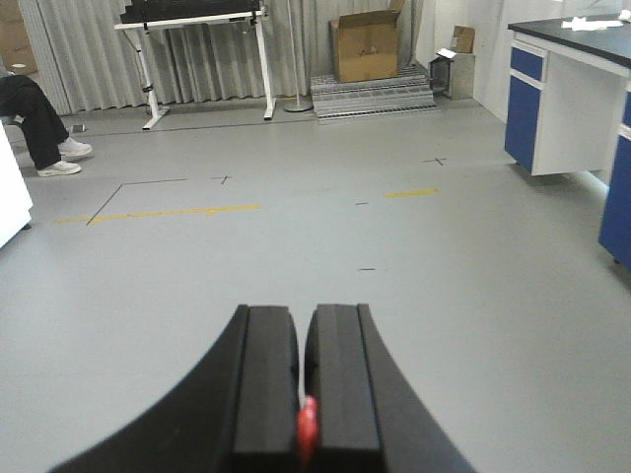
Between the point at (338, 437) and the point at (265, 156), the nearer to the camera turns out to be the point at (338, 437).
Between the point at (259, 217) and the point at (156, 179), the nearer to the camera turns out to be the point at (259, 217).
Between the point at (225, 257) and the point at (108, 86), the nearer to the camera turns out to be the point at (225, 257).
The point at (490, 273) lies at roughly 1.8 m from the camera.
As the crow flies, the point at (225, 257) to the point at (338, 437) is 2.1 m.
